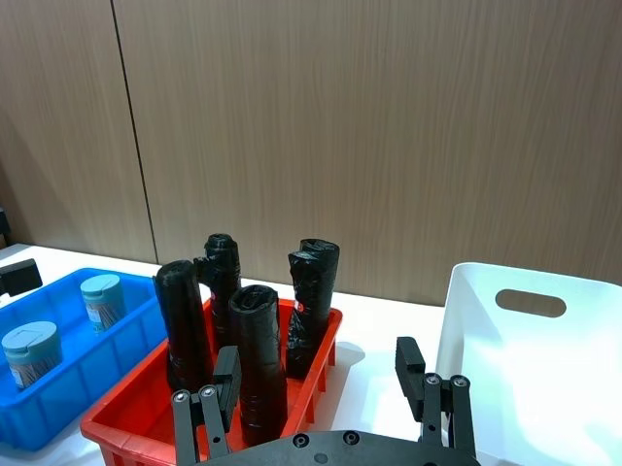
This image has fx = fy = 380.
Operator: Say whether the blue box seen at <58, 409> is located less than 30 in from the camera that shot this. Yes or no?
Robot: yes
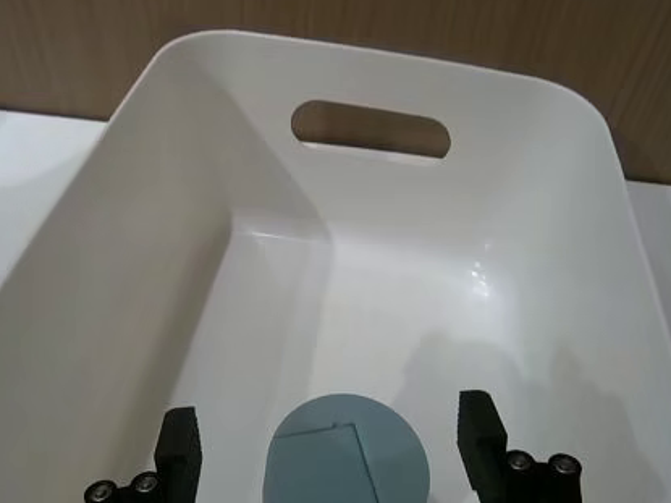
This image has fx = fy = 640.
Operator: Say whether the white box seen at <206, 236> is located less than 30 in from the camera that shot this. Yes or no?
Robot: yes
